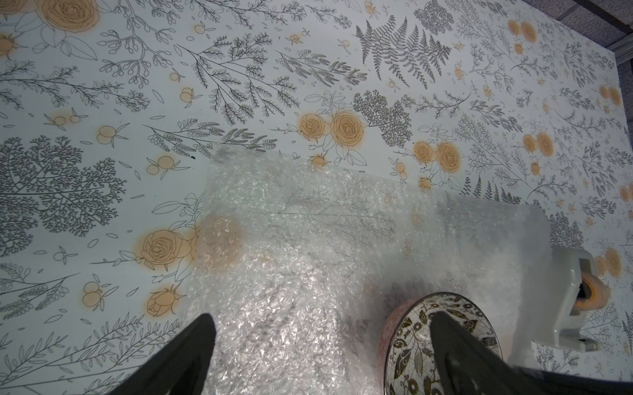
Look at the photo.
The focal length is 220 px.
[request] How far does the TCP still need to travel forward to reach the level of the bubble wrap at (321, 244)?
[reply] 11.5 cm.
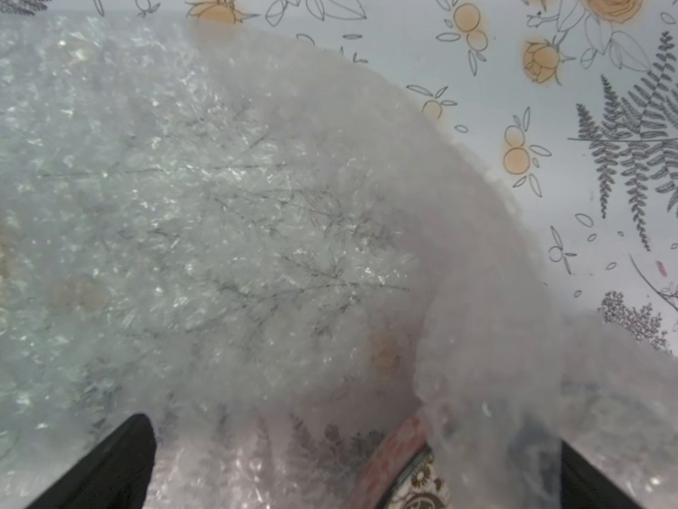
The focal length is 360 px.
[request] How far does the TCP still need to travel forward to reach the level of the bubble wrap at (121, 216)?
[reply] 5.0 cm.
